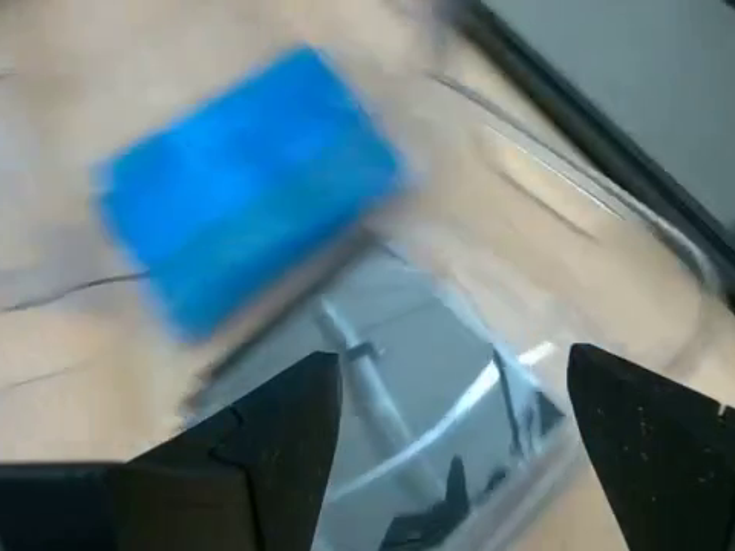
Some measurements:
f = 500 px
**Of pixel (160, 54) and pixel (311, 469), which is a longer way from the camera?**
pixel (160, 54)

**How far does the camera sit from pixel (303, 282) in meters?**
0.31

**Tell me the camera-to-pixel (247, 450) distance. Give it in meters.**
0.06

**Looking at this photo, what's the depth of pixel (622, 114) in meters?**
0.29

